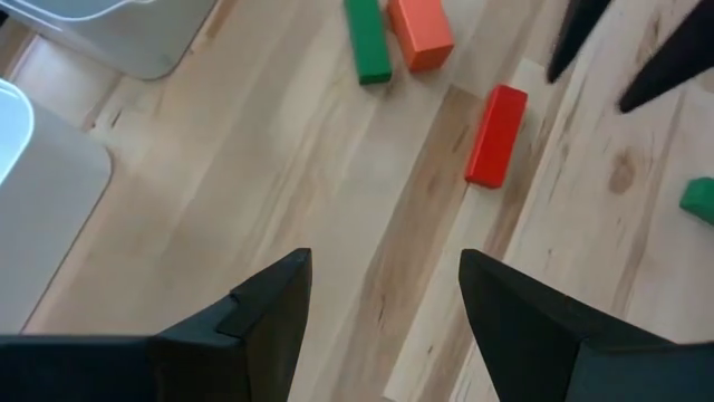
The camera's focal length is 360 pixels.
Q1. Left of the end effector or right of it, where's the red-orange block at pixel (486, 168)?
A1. Easy: right.

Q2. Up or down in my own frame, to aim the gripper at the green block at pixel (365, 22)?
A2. The gripper should go up.

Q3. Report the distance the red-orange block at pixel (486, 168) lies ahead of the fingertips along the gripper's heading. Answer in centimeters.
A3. Close to 15.3 centimeters.

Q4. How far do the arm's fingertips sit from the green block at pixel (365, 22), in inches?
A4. Around 8.7 inches, I'd say.

